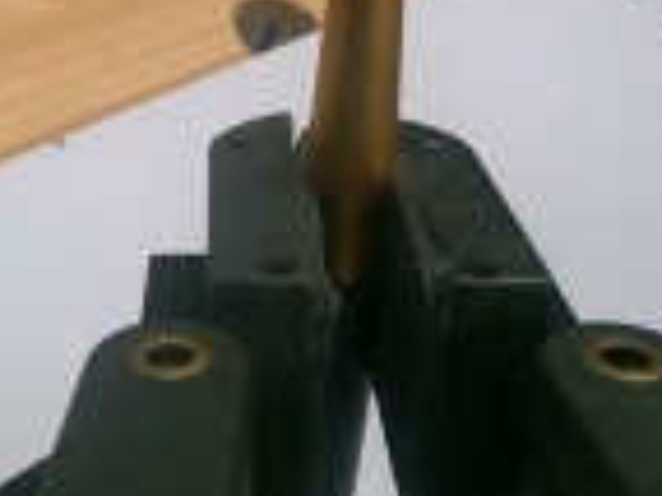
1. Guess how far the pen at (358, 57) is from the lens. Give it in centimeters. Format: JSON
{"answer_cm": 9.3}
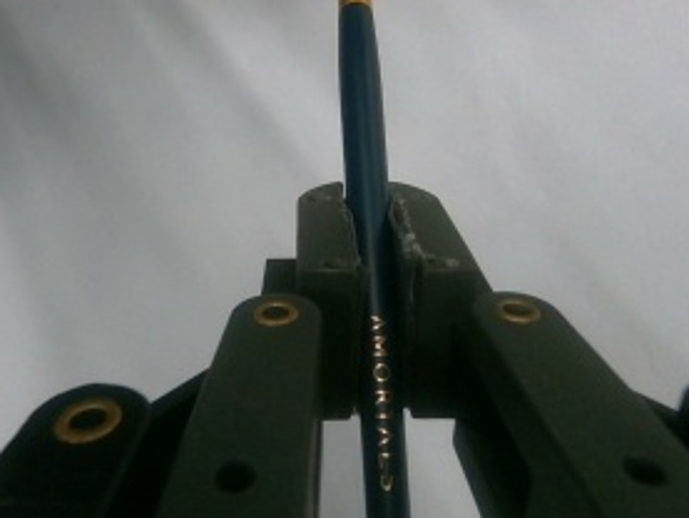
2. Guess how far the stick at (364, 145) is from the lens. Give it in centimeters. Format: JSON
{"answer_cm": 10.3}
